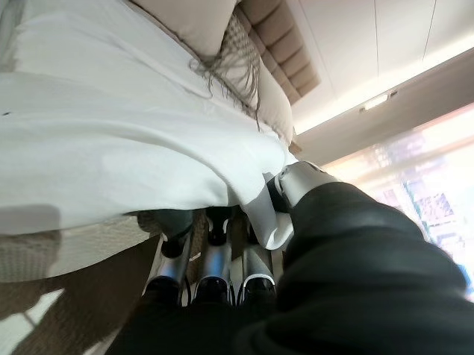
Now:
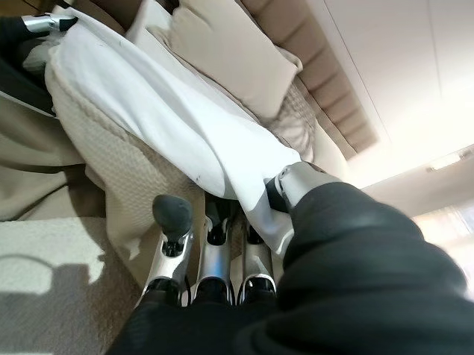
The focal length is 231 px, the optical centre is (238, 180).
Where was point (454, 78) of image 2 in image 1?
[389, 17]
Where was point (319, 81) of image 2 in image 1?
[263, 15]
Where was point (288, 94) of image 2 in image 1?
[229, 28]
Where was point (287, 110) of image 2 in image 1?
[228, 46]
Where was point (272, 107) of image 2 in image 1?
[212, 43]
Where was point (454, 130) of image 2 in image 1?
[385, 71]
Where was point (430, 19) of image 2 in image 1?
out of view
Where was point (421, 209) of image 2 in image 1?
[353, 148]
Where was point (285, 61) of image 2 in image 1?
out of view
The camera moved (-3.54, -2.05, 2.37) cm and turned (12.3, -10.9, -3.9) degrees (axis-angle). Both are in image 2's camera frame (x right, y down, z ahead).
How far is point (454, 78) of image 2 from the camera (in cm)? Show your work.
Match in image 1: (389, 17)
Lens distortion: small
With the camera's turn undone = (389, 17) rotated by (-12.3, 10.9, 3.9) degrees = (447, 76)
Shift in x = 447 − 454 = -7 px, too small to triangulate
Estimated depth ≈ 157.9 cm
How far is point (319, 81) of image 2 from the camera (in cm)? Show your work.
Match in image 1: (263, 15)
Lens distortion: small
With the camera's turn undone = (263, 15) rotated by (-12.3, 10.9, 3.9) degrees = (312, 79)
Shift in x = 312 − 319 = -7 px, too small to triangulate
Estimated depth ≈ 139.1 cm
